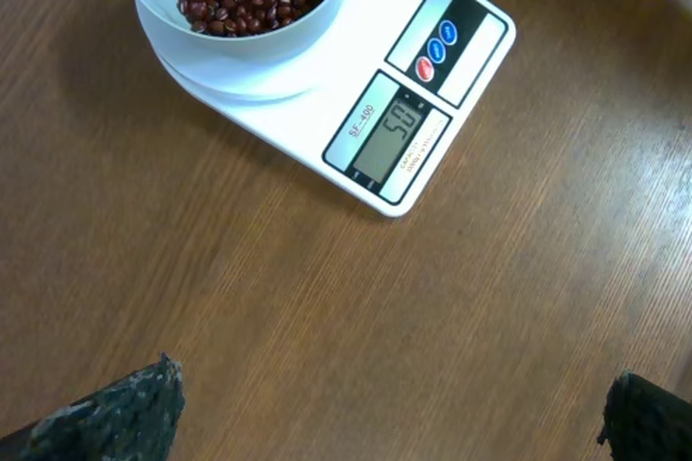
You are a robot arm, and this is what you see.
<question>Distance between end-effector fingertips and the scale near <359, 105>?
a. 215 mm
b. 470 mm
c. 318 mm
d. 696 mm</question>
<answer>a</answer>
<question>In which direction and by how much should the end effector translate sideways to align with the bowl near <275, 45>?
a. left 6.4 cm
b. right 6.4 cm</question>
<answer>a</answer>
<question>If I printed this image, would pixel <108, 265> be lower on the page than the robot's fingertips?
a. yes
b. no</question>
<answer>b</answer>
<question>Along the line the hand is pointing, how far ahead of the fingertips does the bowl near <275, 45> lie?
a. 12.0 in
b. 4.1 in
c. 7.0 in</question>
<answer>c</answer>
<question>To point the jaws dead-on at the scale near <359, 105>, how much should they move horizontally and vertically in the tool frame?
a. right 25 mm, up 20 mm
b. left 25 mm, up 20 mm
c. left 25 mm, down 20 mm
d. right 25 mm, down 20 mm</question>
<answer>b</answer>
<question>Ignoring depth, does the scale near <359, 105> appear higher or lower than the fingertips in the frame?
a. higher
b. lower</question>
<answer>a</answer>
